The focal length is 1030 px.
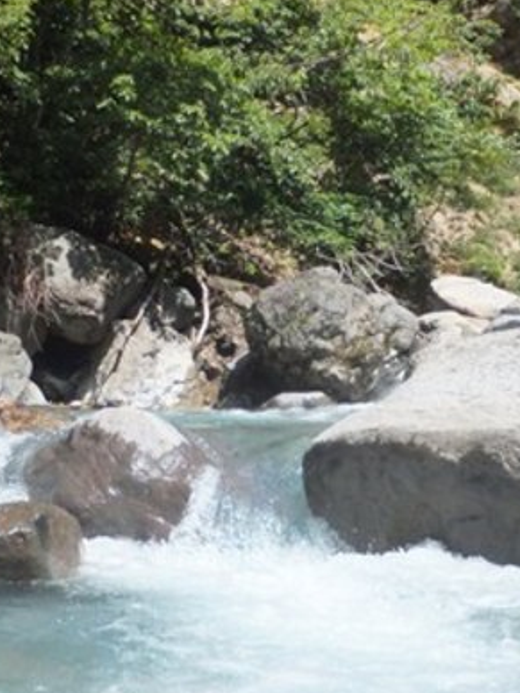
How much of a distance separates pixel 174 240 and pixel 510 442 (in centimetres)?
935

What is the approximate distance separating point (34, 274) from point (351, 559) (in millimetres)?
7454

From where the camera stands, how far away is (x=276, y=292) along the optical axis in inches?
478

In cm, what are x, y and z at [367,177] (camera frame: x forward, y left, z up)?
(1660, -172, 273)

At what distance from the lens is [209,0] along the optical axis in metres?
15.3

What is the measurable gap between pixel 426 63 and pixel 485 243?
3.20m

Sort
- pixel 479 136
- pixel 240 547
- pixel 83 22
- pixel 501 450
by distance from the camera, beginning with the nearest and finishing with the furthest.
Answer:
1. pixel 501 450
2. pixel 240 547
3. pixel 83 22
4. pixel 479 136

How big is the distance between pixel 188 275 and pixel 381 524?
8.35 metres

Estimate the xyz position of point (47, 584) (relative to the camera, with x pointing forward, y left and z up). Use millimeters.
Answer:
(6019, 1230, -1371)

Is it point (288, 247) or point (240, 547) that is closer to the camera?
point (240, 547)

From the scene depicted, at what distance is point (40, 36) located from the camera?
14.8 m

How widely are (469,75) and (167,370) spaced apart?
9043mm

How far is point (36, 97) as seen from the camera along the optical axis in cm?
1377

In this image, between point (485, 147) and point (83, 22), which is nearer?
point (83, 22)

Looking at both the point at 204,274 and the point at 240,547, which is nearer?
the point at 240,547

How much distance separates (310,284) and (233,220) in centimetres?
322

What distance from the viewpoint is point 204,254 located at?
47.9 feet

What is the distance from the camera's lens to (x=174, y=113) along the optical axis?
1330cm

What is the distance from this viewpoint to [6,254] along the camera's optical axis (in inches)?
517

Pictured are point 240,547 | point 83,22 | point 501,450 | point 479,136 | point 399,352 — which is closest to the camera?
point 501,450

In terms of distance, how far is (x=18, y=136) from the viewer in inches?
565

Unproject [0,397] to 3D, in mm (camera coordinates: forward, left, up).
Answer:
(10772, 2706, -524)

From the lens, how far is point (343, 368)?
11.7 metres
